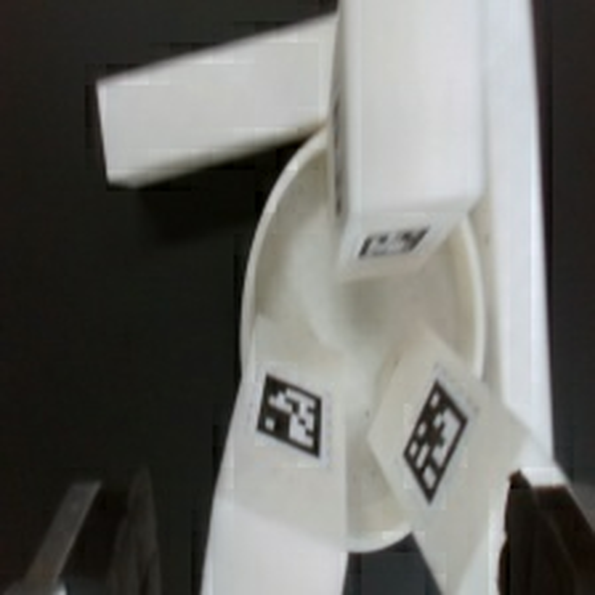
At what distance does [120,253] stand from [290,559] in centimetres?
13.2

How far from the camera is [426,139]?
107mm

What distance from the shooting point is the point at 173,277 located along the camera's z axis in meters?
0.199

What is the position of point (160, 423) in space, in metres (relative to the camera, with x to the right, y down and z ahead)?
(-0.068, 0.036, 0.203)

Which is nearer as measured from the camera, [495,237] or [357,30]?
[357,30]

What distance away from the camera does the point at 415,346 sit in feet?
0.550

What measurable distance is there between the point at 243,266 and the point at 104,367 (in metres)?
0.071

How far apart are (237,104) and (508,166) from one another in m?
0.110

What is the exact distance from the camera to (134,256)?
198 millimetres

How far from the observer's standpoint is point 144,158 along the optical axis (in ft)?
0.541

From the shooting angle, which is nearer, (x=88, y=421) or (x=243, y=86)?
(x=243, y=86)

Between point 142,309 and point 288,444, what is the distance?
0.348 feet

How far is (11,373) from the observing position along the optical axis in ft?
0.653

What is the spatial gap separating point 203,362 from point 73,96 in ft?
0.296

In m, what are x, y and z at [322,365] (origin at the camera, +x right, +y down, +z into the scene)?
(0.008, 0.015, 0.155)

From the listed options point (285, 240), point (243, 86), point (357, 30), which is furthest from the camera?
point (285, 240)

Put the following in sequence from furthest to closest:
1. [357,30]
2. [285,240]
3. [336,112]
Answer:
[285,240] > [336,112] > [357,30]

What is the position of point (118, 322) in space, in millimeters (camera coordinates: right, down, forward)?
(-87, 8, 199)

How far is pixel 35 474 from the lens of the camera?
0.664ft

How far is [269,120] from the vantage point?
166mm

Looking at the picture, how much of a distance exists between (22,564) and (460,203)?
0.721 feet

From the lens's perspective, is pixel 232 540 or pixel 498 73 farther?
pixel 498 73

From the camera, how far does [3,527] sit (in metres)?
0.203
